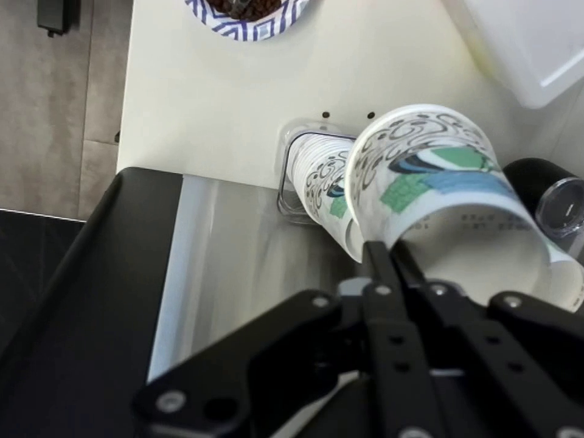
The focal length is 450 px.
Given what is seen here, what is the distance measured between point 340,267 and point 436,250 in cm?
29.9

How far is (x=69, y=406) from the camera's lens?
0.22 metres

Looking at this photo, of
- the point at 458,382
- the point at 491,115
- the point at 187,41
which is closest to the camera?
the point at 458,382

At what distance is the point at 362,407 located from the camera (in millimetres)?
86

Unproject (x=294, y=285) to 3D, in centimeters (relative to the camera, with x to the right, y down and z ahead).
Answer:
(0.2, 6.0, 40.7)

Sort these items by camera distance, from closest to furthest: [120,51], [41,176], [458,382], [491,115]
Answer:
[458,382]
[491,115]
[120,51]
[41,176]

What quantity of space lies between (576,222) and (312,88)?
1.255ft

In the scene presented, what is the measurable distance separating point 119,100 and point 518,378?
1.47 metres

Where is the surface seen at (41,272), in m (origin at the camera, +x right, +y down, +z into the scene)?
(-0.846, 0.180, 1.527)

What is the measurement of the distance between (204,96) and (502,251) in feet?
1.48

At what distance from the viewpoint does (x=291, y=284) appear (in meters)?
0.41

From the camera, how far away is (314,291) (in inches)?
4.87

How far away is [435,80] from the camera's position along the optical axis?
587 millimetres

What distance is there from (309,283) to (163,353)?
0.604 ft

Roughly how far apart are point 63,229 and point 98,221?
1220mm

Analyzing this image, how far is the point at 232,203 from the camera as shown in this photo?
53.1 cm

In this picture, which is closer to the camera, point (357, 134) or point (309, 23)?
point (309, 23)

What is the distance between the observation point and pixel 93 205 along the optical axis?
1.50 m

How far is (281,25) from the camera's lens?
0.50 meters

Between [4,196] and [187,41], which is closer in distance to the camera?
[187,41]

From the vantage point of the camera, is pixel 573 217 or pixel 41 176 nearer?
pixel 573 217

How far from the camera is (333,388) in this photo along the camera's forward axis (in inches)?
4.73

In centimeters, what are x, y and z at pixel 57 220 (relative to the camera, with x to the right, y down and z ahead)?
(-76.4, 0.5, 147.6)
